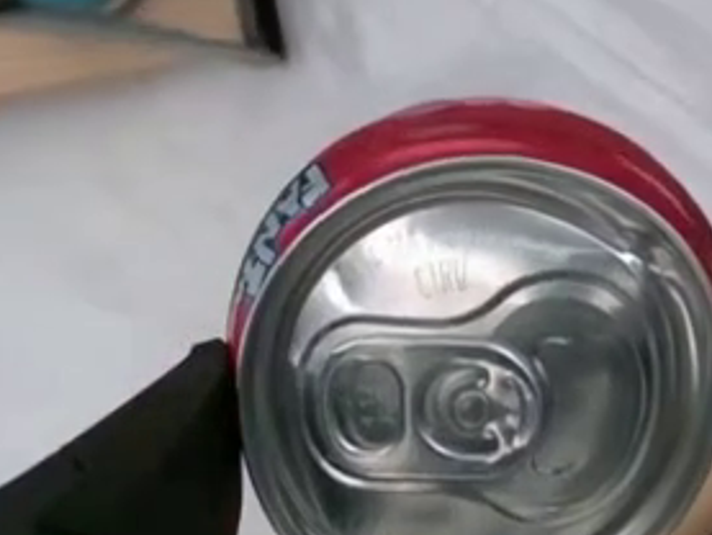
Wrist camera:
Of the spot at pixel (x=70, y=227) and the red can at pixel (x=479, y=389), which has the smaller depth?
the red can at pixel (x=479, y=389)
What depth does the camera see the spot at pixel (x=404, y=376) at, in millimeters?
approx. 97 millimeters
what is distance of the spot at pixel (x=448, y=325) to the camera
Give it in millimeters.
approx. 96 millimeters
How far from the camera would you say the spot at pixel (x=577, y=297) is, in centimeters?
approx. 9.4 centimeters
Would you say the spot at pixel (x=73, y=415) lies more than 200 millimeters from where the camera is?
yes
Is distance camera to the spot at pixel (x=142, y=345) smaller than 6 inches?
no
